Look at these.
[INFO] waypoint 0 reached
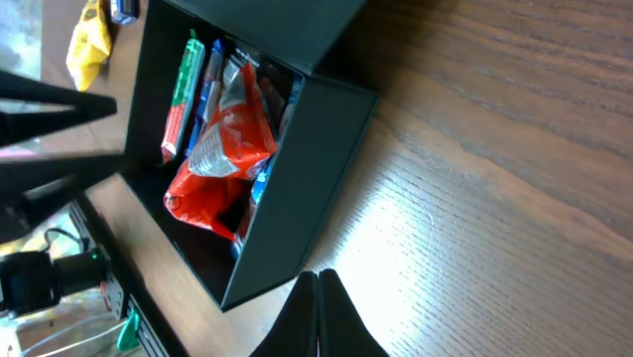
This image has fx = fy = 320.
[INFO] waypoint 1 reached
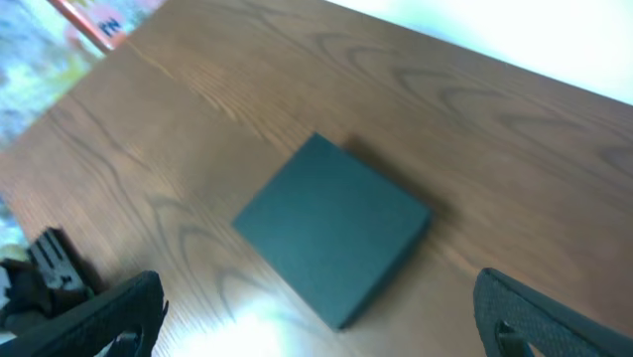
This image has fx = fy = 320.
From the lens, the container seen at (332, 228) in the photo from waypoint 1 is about 41 cm away.
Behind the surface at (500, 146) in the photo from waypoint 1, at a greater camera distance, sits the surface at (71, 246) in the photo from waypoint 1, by 12 cm.
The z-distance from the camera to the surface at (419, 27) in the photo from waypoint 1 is 63 cm.
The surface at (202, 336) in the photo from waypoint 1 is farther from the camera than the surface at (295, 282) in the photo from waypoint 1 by 8 cm.
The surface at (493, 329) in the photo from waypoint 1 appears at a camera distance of 9 cm.
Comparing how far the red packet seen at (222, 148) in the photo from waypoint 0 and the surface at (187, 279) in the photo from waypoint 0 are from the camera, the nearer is the red packet seen at (222, 148) in the photo from waypoint 0.
